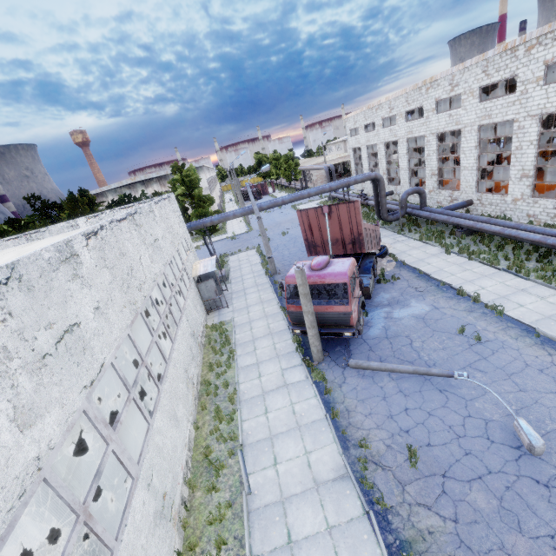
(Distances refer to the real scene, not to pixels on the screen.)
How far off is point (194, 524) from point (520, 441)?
9.26 meters

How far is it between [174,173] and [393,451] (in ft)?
85.9

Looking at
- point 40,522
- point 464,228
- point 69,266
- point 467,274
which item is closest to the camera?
point 69,266

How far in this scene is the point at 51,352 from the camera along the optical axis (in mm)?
5000

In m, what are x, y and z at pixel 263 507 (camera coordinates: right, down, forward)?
(-0.39, 6.33, 7.66)

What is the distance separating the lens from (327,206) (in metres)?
13.2

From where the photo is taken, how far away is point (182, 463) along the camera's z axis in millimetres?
8695

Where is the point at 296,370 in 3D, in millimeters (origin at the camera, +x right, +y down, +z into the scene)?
(813, 4025, 12094)

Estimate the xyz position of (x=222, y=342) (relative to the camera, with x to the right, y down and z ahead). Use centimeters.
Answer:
(-297, 348, 1495)

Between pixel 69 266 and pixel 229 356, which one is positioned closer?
pixel 69 266

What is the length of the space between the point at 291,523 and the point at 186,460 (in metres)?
3.84

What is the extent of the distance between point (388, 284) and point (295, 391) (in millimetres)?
9253

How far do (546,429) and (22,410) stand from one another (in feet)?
39.4

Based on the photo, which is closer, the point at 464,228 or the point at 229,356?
the point at 229,356

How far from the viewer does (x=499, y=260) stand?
1548 centimetres

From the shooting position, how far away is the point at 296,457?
8.70 meters

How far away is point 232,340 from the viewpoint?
15.5m

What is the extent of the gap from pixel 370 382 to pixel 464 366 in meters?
3.43

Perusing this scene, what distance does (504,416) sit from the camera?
8.28 meters

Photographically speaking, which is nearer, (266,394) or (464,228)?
(266,394)

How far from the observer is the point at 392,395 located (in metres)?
9.84

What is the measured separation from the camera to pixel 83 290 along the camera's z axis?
645 centimetres

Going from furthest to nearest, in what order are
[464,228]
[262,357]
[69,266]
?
[464,228] → [262,357] → [69,266]
